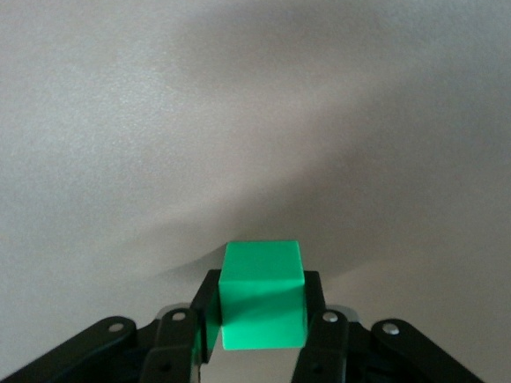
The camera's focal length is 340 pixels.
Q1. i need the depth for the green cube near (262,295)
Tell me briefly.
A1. From where the picture was taken, the green cube near (262,295) is about 139 millimeters away.

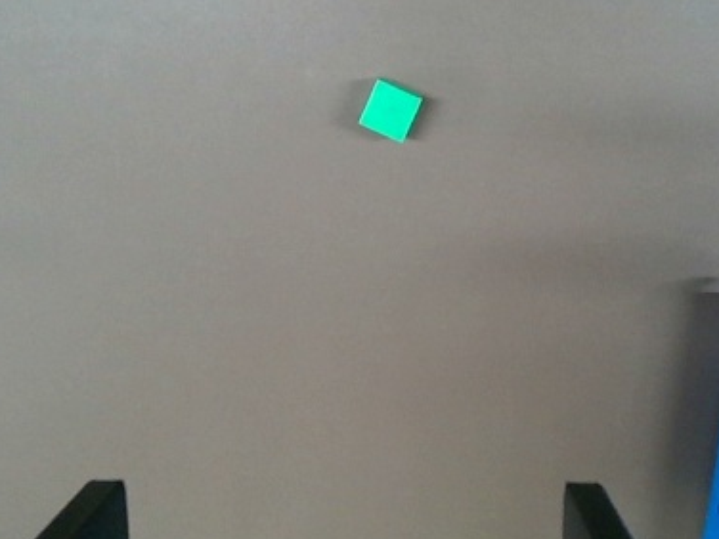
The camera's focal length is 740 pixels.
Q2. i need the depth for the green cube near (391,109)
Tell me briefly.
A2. From where the picture was taken, the green cube near (391,109) is about 551 millimeters away.

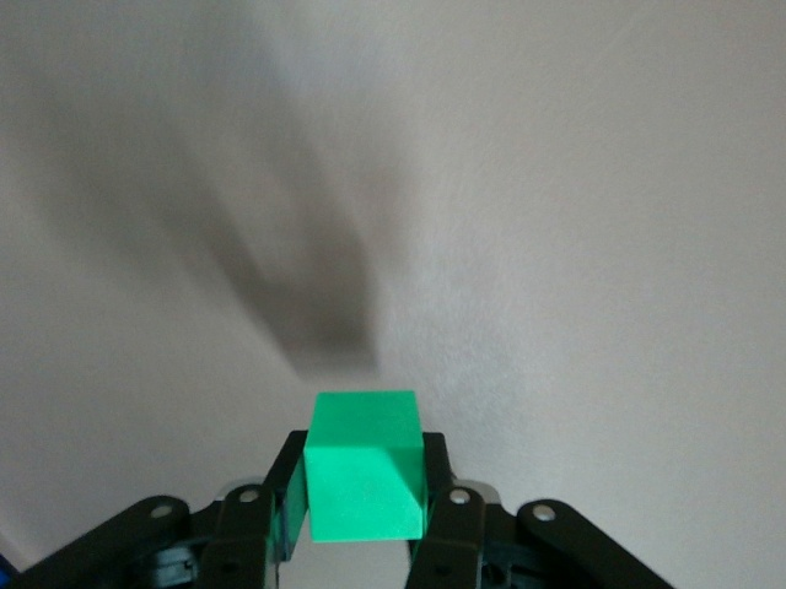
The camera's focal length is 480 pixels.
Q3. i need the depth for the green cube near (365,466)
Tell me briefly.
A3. From where the picture was taken, the green cube near (365,466) is about 138 millimeters away.

